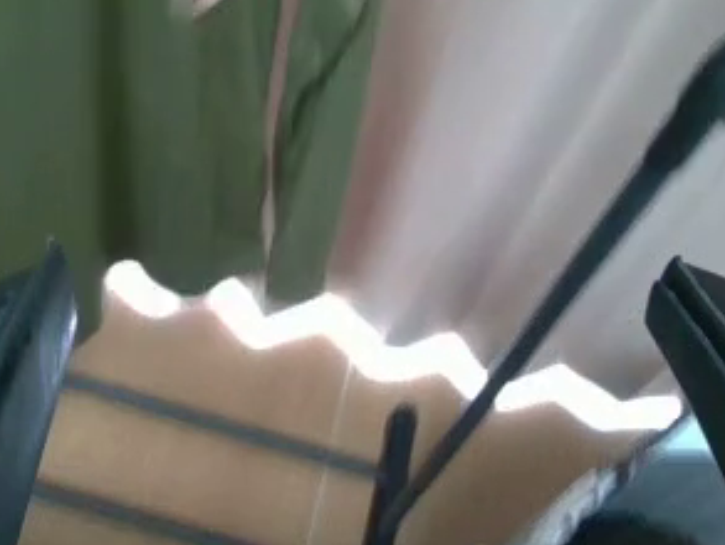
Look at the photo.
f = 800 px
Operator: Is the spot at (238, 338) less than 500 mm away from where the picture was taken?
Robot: no
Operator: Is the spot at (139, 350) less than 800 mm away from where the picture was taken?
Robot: no
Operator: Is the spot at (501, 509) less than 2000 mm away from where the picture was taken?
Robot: yes
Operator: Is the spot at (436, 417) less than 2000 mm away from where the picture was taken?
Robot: yes
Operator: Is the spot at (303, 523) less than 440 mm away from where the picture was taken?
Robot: no
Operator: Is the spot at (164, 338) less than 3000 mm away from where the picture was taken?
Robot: yes
